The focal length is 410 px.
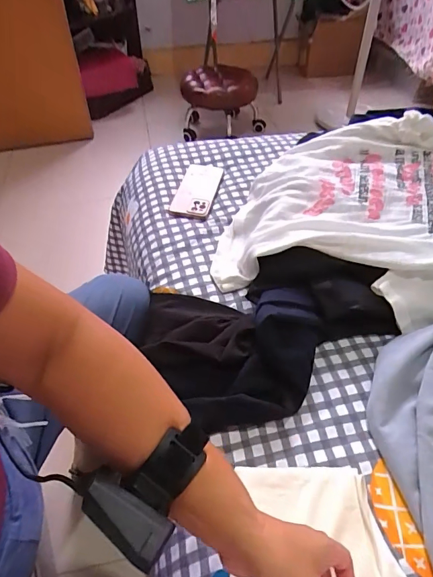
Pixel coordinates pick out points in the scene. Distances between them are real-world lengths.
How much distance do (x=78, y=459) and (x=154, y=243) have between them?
1.497 feet

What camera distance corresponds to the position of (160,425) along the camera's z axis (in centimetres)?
30.8

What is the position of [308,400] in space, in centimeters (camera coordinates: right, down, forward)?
(11.3, 13.8, 50.1)

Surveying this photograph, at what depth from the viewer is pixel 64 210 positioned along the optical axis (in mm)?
1689

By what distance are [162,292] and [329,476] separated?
351 millimetres

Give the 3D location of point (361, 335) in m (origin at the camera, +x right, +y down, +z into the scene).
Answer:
(0.199, 0.064, 0.563)

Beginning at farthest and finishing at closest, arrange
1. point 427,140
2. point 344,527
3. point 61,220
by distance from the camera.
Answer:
point 61,220
point 427,140
point 344,527

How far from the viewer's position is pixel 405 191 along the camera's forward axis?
0.66m

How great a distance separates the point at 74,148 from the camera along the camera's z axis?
186.2cm

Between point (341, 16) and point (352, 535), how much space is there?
7.175ft

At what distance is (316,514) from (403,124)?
2.071 feet

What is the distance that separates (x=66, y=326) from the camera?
30.4 cm

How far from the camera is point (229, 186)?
0.81 metres

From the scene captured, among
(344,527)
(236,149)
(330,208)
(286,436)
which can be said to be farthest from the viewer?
(236,149)

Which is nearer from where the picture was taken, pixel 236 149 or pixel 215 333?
pixel 215 333

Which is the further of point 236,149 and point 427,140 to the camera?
point 236,149

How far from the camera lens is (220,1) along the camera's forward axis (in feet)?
5.37

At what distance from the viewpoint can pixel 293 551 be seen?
29.7cm

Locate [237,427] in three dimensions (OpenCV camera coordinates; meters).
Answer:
(0.024, 0.163, 0.476)

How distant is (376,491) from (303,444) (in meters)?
0.09

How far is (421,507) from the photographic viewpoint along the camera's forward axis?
409mm

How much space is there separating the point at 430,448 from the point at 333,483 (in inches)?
4.49
